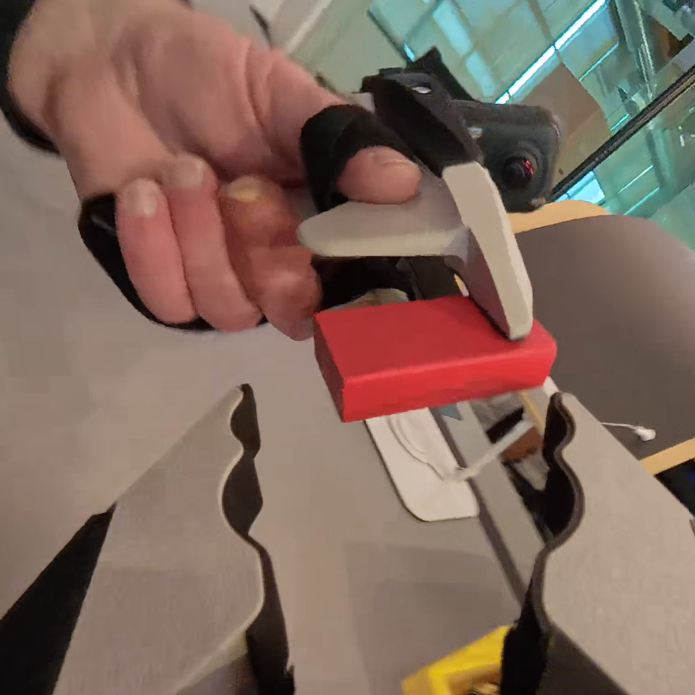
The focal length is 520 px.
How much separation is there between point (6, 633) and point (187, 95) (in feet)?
0.58

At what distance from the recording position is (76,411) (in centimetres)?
31.4

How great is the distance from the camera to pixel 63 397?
1.032 feet

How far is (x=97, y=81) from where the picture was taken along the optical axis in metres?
0.21

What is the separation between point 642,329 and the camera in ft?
1.75

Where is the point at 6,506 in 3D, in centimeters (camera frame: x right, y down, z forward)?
(-15.7, 7.8, 25.0)

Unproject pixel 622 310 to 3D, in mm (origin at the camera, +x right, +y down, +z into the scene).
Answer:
(300, -34, 546)

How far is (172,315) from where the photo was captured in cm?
20.1

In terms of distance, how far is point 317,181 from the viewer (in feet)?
0.56

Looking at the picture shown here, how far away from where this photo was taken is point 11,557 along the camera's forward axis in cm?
23.5

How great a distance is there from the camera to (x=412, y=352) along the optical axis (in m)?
0.13

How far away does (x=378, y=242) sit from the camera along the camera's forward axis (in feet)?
0.49

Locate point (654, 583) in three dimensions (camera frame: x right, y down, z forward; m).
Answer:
(0.046, 0.035, 0.067)
